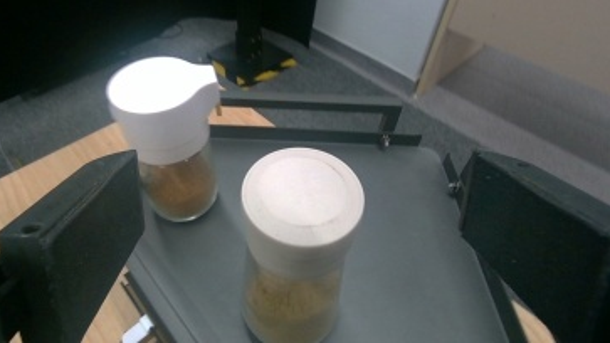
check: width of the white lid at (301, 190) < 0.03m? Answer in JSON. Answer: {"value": false}
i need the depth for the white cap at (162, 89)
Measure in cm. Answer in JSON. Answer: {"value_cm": 24.5}
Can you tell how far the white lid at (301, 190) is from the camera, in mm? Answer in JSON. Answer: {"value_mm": 183}
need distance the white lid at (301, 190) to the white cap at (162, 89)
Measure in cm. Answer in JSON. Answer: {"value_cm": 12.3}
